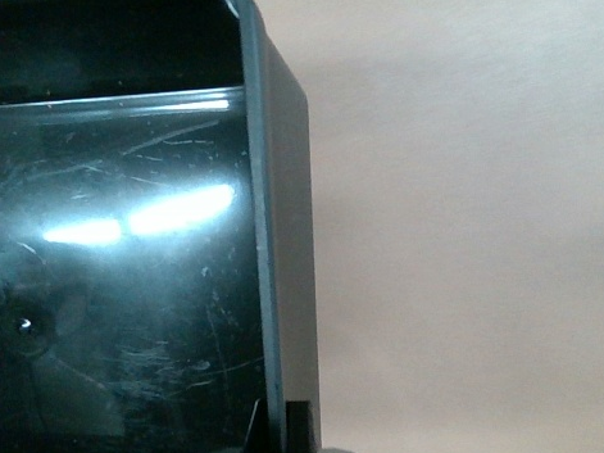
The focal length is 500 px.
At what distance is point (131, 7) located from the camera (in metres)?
0.120

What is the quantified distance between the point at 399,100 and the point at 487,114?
0.058 metres

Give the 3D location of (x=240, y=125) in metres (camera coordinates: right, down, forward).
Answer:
(-0.025, -0.041, 0.206)

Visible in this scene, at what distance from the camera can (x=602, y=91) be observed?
0.308 metres

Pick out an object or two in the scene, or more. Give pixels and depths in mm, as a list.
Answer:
- thin wall (284,297): 129 mm

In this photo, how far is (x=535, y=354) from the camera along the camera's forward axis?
340 millimetres

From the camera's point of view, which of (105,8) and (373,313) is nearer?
(105,8)

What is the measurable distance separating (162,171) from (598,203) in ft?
0.902

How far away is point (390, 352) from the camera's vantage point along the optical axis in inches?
13.83

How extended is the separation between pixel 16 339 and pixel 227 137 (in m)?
0.154

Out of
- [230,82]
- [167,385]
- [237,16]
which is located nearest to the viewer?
[237,16]

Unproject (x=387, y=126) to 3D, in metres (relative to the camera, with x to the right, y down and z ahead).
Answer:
(0.057, -0.065, 0.326)

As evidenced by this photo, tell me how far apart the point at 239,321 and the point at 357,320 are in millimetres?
141

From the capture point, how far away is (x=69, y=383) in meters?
0.250

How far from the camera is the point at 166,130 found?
0.694 ft

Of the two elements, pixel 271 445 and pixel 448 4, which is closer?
pixel 271 445

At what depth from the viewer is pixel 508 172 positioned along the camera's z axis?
322 millimetres

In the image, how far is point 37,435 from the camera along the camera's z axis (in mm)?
257
